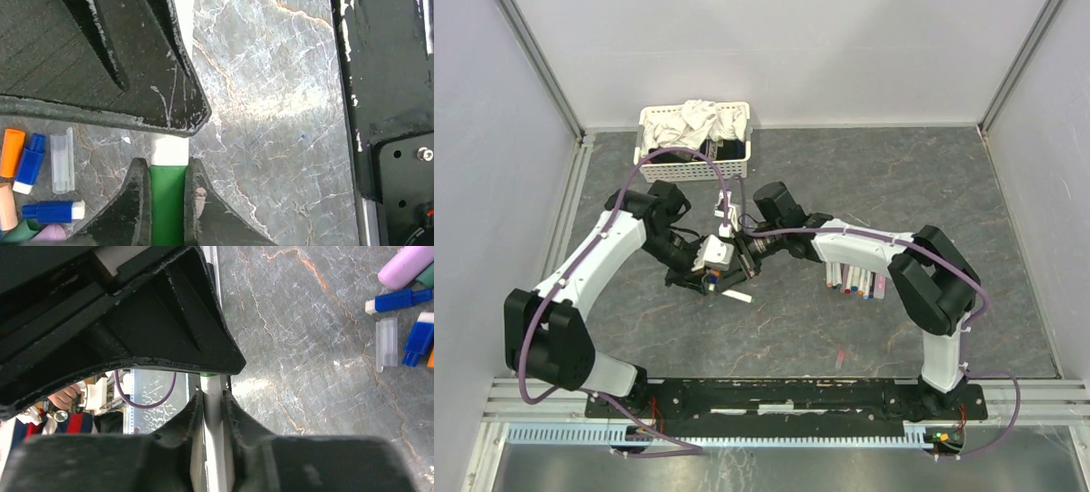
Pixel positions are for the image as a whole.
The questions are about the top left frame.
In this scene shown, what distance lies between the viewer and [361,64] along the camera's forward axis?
0.296 metres

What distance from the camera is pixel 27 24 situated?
0.077m

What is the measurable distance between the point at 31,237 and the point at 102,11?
21.9cm

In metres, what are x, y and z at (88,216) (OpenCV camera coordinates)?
(-0.091, 0.066, 0.270)

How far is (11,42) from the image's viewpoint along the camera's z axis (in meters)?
0.074

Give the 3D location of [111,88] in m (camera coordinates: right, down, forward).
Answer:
(-0.026, -0.009, 0.095)

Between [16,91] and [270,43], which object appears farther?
[270,43]

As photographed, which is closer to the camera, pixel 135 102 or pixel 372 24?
pixel 135 102

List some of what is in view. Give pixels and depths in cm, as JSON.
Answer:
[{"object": "thin white-barrelled marker pen", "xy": [170, 150], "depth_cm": 12.2}, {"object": "marbled grey tabletop", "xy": [265, 81], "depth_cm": 28.3}]

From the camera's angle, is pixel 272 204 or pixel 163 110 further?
pixel 272 204

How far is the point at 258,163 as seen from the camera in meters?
0.292

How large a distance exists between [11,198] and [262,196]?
177 mm

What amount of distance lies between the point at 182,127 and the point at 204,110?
1.1 cm

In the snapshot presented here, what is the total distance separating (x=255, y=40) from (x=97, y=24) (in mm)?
202

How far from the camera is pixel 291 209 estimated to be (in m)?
0.305

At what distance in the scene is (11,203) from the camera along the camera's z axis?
250mm

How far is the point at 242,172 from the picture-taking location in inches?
11.44

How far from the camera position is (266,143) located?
11.46 inches
